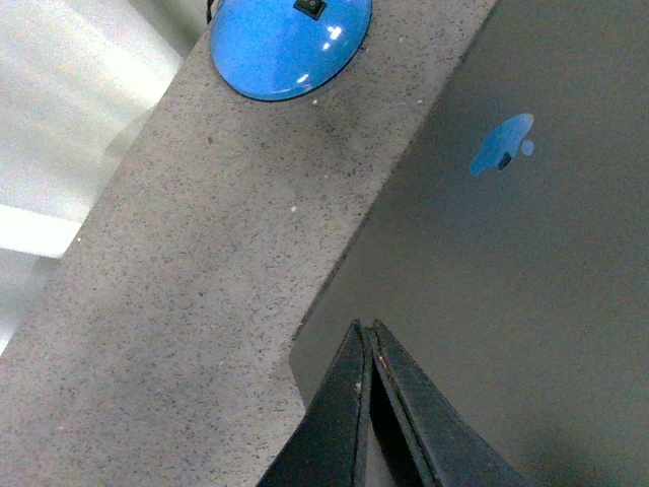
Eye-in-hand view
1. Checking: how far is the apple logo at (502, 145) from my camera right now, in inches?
Around 10.0 in.
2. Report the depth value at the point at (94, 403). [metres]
0.318 m from the camera.
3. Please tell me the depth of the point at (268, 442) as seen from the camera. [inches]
Maybe 10.4 in.
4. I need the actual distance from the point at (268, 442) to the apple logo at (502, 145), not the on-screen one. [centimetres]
Somewhere around 24.3 cm.
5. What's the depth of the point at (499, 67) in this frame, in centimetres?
Depth: 26.7 cm.
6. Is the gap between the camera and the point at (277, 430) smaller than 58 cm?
Yes.
